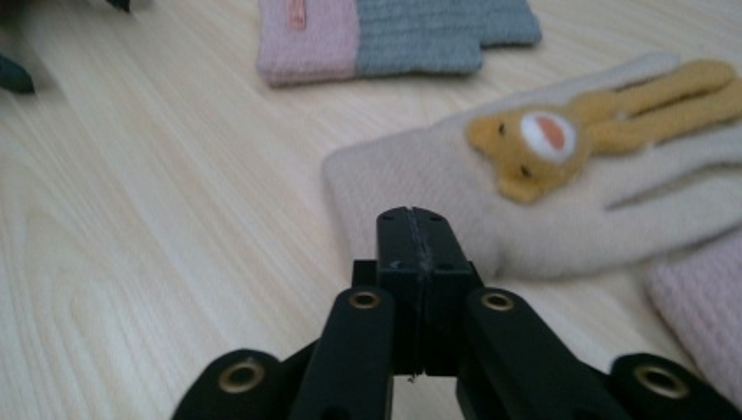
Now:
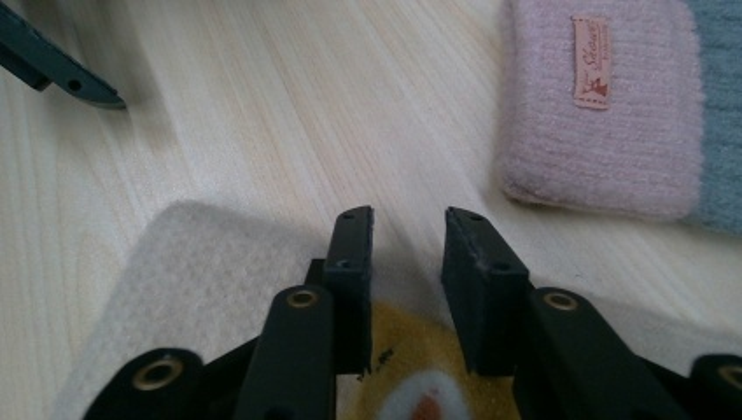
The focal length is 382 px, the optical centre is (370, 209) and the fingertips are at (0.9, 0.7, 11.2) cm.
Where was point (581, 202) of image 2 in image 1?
[298, 71]
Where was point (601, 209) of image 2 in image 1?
[311, 74]
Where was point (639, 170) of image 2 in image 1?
[322, 50]
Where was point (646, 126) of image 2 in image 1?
[325, 32]
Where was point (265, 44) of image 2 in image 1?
[125, 48]
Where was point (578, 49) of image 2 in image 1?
[286, 5]
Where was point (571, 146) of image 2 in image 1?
[285, 45]
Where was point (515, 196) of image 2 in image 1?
[267, 80]
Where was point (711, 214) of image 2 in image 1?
[366, 64]
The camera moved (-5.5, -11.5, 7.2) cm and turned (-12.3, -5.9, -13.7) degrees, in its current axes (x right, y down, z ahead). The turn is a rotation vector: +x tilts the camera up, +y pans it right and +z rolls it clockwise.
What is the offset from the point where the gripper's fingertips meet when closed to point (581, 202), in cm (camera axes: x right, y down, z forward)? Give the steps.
Match in image 1: (298, 71)
Lens distortion: small
Corrected for the turn = (298, 71) rotated by (12.3, 5.9, 13.7) degrees = (381, -39)
Shift in y = -39 - 202 = -241 px
Pixels from centre = -39 - 209 = -248 px
Depth = (focal length * move down - pixels from centre * move ahead) / shift = (382 * (-11.5) - (-248) * 7.2) / (-241) = (-4393 - (-1785.6)) / (-241) = -2607.4 / (-241) = 10.8 cm
Right of the camera = (x - centre x) * depth / focal length = (581 - 370) * 10.8 / 382 = 6.0 cm
Down from the camera = (y - centre y) * depth / focal length = (202 - 209) * 10.8 / 382 = -0.2 cm
From the fingertips = (right, down, depth) - fingertips = (6.0, -0.2, 10.8) - (0.9, 0.7, 11.2) = (5.1, -0.9, -0.4) cm
Between the fingers? no
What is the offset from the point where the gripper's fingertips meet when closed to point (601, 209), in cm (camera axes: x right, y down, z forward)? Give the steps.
Match in image 1: (311, 74)
Lens distortion: small
Corrected for the turn = (311, 74) rotated by (12.3, 5.9, 13.7) degrees = (394, -32)
Shift in y = -32 - 209 = -241 px
Pixels from centre = -32 - 209 = -241 px
Depth = (focal length * move down - pixels from centre * move ahead) / shift = (382 * (-11.5) - (-241) * 7.2) / (-241) = (-4393 - (-1735.2)) / (-241) = -2657.8 / (-241) = 11.0 cm
Right of the camera = (x - centre x) * depth / focal length = (601 - 370) * 11.0 / 382 = 6.7 cm
Down from the camera = (y - centre y) * depth / focal length = (209 - 209) * 11.0 / 382 = 0.0 cm
From the fingertips = (right, down, depth) - fingertips = (6.7, 0.0, 11.0) - (0.9, 0.7, 11.2) = (5.8, -0.7, -0.2) cm
Between the fingers? no
